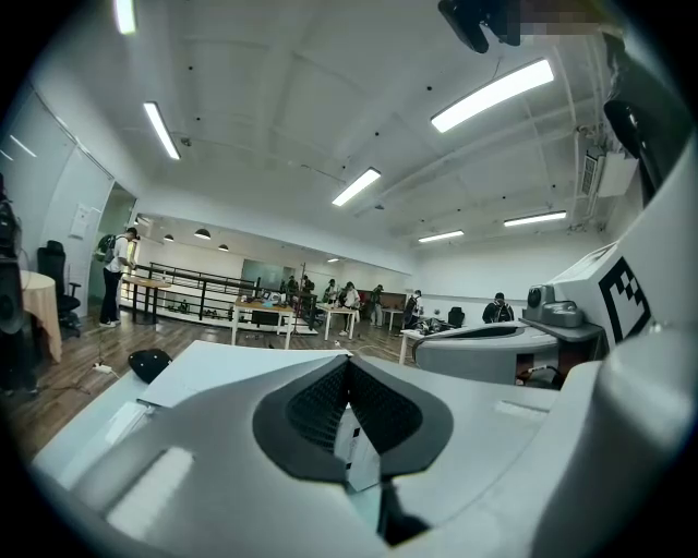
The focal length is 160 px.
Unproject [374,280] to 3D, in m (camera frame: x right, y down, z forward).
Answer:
(0.924, 0.148, 6.056)

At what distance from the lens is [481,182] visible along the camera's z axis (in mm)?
2330

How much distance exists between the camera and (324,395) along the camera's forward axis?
0.256ft

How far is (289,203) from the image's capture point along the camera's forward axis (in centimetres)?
356.3

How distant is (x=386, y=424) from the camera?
0.06 metres

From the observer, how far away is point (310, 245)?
389.0 cm

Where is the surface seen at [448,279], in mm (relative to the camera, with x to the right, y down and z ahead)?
(3161, 93, 4790)

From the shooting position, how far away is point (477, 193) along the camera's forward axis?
2.62m

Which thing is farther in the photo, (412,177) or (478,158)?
(412,177)

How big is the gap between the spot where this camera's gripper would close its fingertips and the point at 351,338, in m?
4.22

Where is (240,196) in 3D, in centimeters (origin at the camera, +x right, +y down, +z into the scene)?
(-236.0, -173.2, 296.3)

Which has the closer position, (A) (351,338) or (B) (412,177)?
(B) (412,177)

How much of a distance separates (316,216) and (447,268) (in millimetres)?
4294

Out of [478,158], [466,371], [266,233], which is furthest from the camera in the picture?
[266,233]

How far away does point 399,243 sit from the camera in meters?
5.46

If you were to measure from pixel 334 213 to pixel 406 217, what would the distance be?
1947 mm

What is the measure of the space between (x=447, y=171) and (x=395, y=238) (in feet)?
10.22

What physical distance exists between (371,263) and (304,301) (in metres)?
2.23

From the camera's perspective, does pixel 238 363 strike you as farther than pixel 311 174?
No

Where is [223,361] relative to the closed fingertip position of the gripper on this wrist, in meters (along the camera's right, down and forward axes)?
(-0.272, 0.124, 0.160)

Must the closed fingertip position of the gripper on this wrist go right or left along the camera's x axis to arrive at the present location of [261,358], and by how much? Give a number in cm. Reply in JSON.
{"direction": "left", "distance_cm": 21.6}

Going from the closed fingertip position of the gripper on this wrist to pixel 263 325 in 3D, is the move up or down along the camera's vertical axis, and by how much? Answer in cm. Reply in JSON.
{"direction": "down", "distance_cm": 106.0}

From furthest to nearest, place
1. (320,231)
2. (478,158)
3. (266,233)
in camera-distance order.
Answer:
1. (320,231)
2. (266,233)
3. (478,158)

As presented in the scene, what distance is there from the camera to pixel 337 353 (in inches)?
18.21

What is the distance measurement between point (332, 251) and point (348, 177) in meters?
1.83

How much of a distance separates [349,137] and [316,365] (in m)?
3.11

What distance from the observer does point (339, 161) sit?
2745 millimetres
